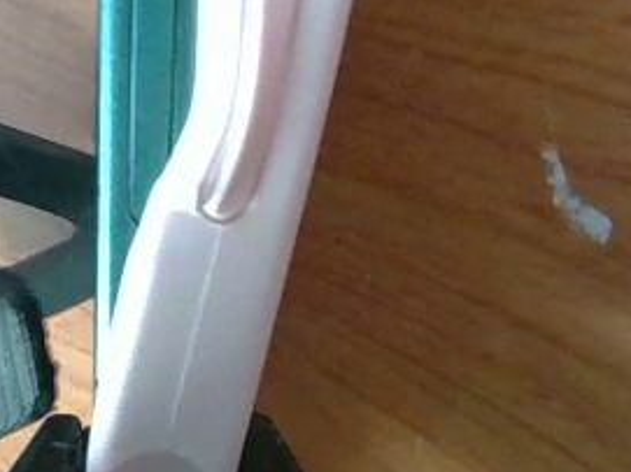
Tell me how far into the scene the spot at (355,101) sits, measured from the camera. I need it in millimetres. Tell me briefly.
In camera coordinates, the spot at (355,101) has a depth of 113 millimetres.
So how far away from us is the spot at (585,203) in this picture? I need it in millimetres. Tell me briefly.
From the viewpoint of this photo, the spot at (585,203) is 94 millimetres away.
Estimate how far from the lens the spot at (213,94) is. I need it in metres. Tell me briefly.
The spot at (213,94) appears at a camera distance of 0.06 metres.
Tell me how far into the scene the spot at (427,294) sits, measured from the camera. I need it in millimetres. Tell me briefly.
Looking through the camera, the spot at (427,294) is about 111 millimetres away.
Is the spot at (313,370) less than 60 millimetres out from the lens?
no
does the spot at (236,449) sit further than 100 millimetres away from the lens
no
